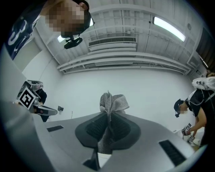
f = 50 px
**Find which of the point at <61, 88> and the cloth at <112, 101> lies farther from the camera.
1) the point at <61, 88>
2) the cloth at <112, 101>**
1)

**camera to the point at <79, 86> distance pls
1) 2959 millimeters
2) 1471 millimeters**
2)

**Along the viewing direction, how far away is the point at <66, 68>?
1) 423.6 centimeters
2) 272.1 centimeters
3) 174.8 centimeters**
3)

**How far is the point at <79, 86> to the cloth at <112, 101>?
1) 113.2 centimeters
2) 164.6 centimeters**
2)

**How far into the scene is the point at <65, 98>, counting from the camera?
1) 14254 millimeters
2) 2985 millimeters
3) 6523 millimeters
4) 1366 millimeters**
4)

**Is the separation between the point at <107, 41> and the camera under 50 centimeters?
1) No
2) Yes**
1)

